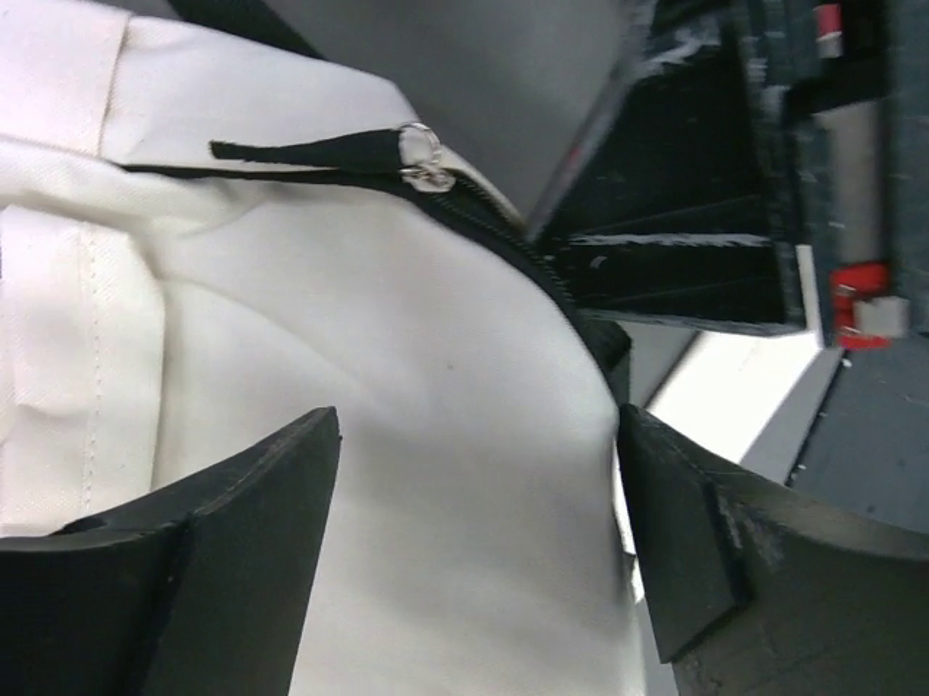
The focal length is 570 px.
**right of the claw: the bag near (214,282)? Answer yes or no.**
no

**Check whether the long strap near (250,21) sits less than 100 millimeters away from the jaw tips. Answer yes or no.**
no

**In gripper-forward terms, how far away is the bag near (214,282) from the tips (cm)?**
4.9

